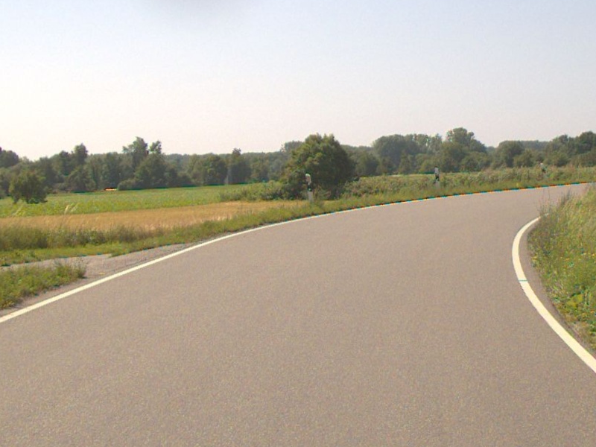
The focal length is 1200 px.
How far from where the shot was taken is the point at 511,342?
11.0m

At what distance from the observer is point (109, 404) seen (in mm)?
8058

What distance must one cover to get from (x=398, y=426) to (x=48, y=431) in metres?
2.05

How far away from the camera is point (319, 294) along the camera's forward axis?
14.7m

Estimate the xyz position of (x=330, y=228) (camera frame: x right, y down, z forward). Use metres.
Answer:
(0.76, 0.10, 27.94)

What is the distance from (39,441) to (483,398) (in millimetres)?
2970

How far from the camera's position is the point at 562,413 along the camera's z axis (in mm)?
7673

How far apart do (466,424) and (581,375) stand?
2.12m

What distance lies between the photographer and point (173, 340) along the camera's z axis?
10968 mm

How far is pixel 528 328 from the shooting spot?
1212 centimetres

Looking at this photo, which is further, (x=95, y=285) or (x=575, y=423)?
(x=95, y=285)

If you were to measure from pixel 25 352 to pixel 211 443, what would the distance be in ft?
12.2

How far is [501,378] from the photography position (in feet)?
29.7

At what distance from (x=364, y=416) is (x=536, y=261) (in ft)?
37.9

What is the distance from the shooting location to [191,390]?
852cm

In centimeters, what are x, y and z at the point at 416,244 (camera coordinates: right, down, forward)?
(226, 38, 2306)

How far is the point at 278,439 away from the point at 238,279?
31.1ft

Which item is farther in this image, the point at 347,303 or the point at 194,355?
the point at 347,303

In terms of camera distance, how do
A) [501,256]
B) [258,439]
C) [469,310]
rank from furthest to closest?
[501,256], [469,310], [258,439]

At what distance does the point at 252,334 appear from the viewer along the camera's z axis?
11.4m

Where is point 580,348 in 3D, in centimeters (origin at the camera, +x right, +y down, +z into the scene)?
(251, 106, 1056)

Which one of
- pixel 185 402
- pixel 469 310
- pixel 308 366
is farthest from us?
pixel 469 310

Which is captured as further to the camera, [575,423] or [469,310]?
[469,310]
